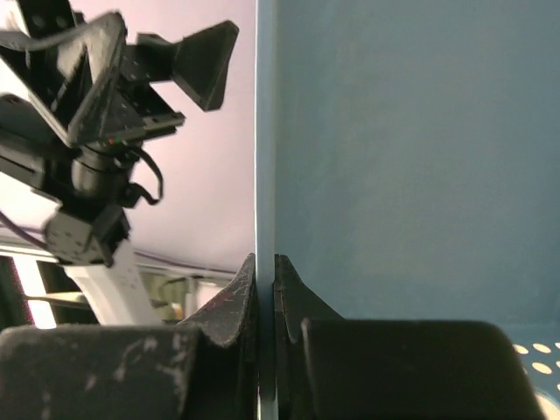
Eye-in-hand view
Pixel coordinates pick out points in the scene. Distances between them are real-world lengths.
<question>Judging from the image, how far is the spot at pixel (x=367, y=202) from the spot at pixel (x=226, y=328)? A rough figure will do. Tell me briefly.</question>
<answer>Looks like 14 cm.</answer>
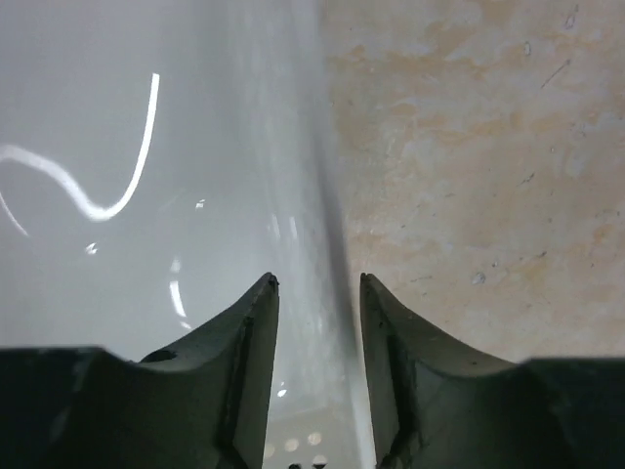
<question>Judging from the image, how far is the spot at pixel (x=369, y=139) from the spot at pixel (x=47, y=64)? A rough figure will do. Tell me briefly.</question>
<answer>Looks like 15 cm.</answer>
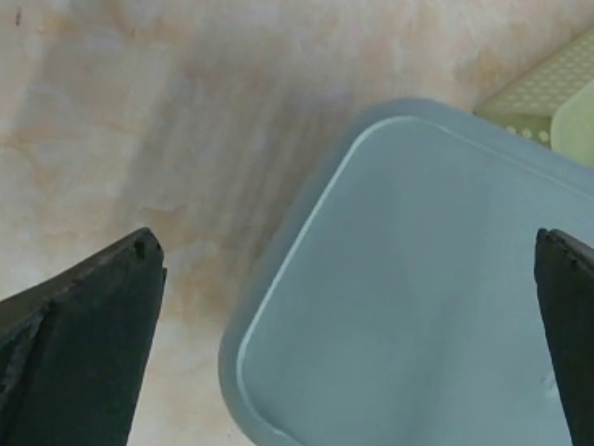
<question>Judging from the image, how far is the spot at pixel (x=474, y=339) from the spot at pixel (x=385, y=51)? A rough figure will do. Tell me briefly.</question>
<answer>Looks like 27 cm.</answer>
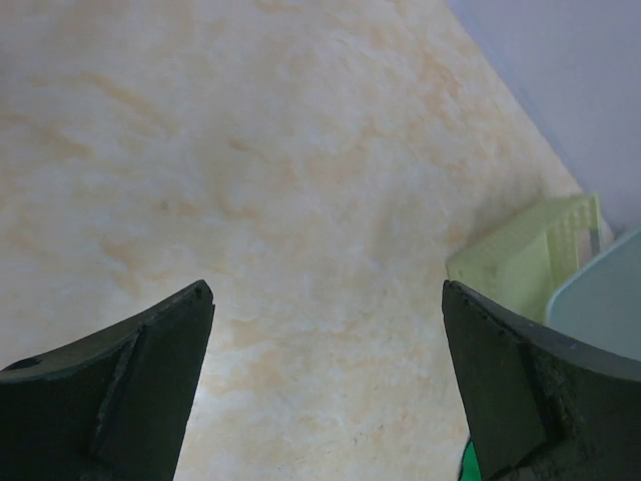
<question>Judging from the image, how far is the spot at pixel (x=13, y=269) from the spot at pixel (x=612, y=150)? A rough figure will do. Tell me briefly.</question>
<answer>Looks like 80 cm.</answer>
